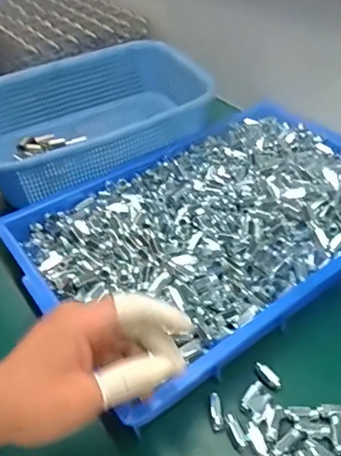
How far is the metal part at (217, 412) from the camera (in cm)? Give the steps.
Opposite edges: (213, 392), (219, 431)
Physical span: about 3.3 cm
Span in the image = sqrt((219 - 213)^2 + (431 - 392)^2) = 39 px
Focal length: about 450 px
Distance from the camera = focal length * physical span / span in the image = 450 * 3.3 / 39 = 38.1 cm
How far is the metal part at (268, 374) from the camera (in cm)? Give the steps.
Opposite edges: (255, 363), (280, 389)
Physical span: about 3.2 cm
Span in the image = sqrt((280 - 255)^2 + (389 - 363)^2) = 36 px
Distance from the camera = focal length * physical span / span in the image = 450 * 3.2 / 36 = 40.0 cm
